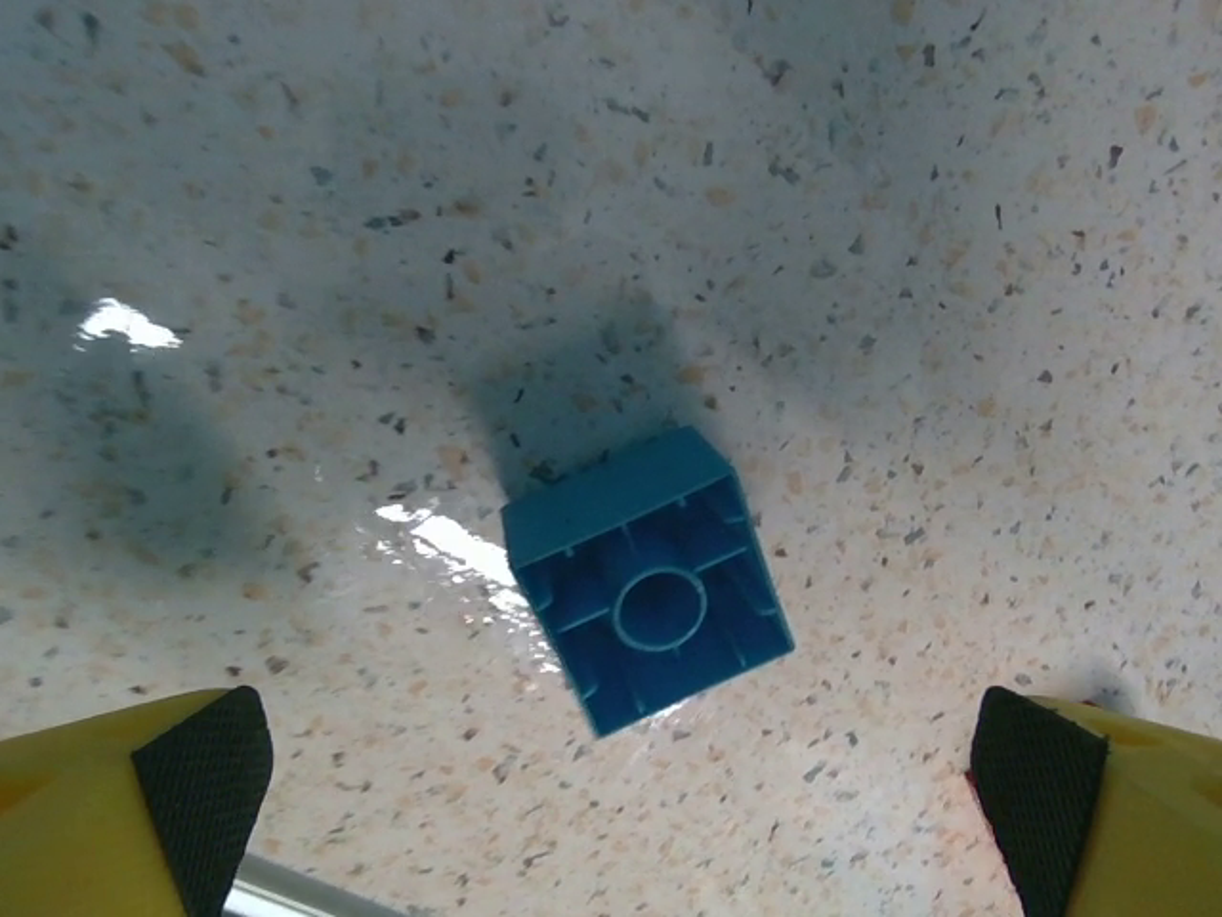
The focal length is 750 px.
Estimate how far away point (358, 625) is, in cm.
11.8
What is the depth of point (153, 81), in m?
0.087
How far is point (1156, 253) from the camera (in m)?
0.122
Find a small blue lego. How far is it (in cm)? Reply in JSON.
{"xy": [634, 554], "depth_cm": 10.1}
